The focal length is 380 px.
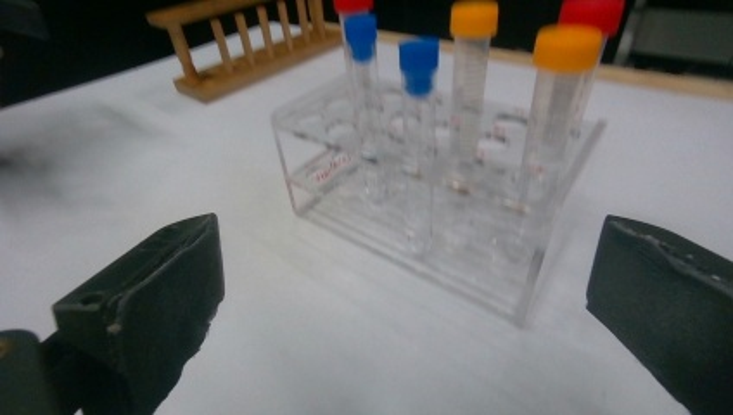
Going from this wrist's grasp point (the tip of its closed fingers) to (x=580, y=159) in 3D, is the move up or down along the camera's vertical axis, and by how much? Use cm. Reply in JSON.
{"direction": "up", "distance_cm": 2.5}

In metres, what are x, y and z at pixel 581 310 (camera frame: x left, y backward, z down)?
(-0.105, -0.183, 0.051)

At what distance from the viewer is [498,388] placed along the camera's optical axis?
15.7 cm

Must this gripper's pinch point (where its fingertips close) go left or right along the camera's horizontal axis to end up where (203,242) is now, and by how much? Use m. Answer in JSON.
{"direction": "left", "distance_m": 0.042}

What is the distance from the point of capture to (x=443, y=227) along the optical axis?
20.3 centimetres

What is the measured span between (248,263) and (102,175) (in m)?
0.188

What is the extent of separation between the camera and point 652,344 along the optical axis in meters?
0.072

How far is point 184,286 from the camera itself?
0.231 feet

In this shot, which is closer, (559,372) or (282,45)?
(559,372)

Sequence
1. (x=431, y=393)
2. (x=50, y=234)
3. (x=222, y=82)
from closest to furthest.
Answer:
(x=431, y=393) < (x=50, y=234) < (x=222, y=82)

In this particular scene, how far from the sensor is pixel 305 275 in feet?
0.701

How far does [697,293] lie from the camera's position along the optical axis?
0.063 meters

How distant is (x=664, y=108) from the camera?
1.063ft

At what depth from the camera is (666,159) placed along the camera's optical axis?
10.58 inches

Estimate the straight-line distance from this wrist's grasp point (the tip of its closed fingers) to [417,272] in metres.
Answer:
0.103

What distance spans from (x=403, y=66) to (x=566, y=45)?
5.7 centimetres

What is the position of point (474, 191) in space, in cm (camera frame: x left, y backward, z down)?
(-4.4, -15.1, -0.6)

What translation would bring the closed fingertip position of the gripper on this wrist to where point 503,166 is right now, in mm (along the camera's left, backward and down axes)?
(-50, -48, -24)

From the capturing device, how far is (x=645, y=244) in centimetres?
7.2

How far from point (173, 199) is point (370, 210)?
157mm

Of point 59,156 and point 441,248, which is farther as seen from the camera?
point 59,156

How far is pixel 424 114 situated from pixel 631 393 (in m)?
0.142

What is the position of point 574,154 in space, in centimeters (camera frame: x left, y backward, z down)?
(-8.5, -15.3, -2.1)

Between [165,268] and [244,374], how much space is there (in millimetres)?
127

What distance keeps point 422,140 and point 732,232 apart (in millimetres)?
191

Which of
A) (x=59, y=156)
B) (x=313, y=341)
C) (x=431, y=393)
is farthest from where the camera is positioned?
(x=59, y=156)

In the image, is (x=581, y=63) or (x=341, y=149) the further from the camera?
(x=341, y=149)
